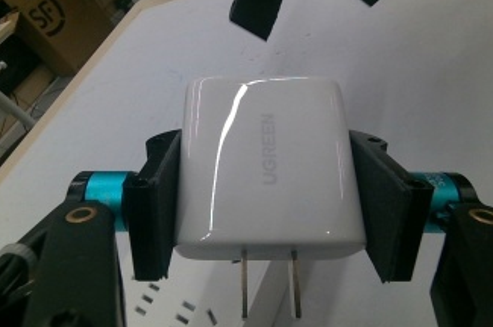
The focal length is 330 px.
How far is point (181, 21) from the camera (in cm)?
45.6
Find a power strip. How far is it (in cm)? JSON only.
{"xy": [190, 303], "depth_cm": 15.8}
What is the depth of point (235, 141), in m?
0.083
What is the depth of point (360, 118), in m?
0.223
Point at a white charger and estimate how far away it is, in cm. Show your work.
Position in the image: (270, 206)
Opposite edges: (179, 181), (355, 181)
Apparent size = 355 - 179 = 176 px
Actual size ≈ 4.3 cm
Distance = focal length * actual size / apparent size = 330 * 4.3 / 176 = 8.1 cm
